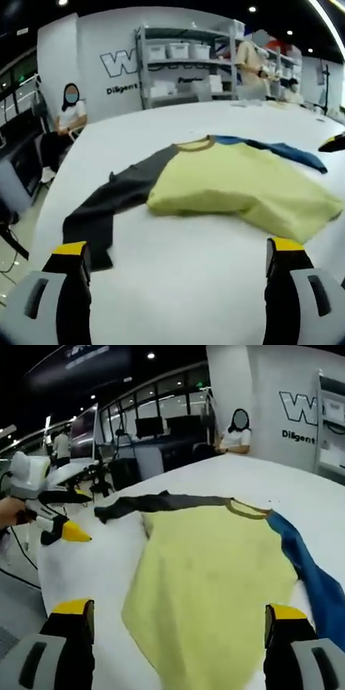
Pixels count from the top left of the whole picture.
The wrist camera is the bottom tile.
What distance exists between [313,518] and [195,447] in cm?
204.6

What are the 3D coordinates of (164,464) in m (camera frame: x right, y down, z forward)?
(-0.102, -0.708, 2.168)

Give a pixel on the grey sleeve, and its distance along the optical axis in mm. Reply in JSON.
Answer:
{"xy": [152, 502], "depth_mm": 476}

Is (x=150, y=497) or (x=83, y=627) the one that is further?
(x=150, y=497)

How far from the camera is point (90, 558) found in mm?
312

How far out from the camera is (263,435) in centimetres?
208.1

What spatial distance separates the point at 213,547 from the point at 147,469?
2.233m

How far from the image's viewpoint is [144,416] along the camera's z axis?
4.129m

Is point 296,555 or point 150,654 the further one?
point 296,555

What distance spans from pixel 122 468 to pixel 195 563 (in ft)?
8.056

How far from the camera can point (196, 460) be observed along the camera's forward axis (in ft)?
7.127

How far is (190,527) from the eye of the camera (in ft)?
1.183

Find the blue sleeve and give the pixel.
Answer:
(318, 583)

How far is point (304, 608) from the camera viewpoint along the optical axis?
0.159 meters

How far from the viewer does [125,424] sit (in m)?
4.753

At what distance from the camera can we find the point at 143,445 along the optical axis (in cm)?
221.4

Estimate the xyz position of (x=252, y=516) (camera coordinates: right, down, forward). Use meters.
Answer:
(0.192, -0.003, 0.364)

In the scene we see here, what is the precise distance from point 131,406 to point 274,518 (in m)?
5.482
